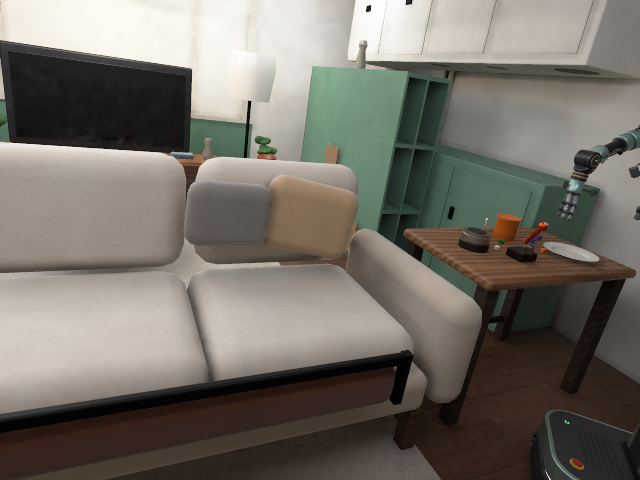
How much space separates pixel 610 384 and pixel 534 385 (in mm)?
527

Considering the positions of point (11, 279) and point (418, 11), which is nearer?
point (11, 279)

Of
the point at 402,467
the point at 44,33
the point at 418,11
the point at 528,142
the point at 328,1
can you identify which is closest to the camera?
the point at 402,467

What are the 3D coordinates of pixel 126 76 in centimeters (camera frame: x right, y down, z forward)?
(-180.6, -152.6, 392.8)

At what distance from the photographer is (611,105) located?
2.685 m

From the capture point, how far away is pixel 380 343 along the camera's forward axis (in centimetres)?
157.4

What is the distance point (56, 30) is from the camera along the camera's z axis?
4.139m

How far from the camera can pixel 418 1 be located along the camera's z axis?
3.556m

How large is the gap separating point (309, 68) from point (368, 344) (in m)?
4.487

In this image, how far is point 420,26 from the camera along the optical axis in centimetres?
353.7

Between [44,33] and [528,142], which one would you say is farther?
[44,33]

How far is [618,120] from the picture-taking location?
2.648m

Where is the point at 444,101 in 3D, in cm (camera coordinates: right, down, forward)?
(94.7, -105.4, 320.3)

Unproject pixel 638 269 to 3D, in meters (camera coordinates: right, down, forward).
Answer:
(1.936, 0.179, 2.559)

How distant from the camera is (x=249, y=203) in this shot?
1729 mm

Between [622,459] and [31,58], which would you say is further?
[31,58]

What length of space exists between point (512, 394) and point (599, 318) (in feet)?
1.981

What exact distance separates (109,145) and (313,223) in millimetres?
3133

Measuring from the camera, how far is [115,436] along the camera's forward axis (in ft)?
3.477

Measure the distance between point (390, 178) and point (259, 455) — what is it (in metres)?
2.449

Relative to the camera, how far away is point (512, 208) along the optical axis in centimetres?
272.4

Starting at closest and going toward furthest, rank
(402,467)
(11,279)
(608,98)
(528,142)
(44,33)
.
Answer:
(11,279)
(402,467)
(608,98)
(528,142)
(44,33)

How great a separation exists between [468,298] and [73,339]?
55.29 inches
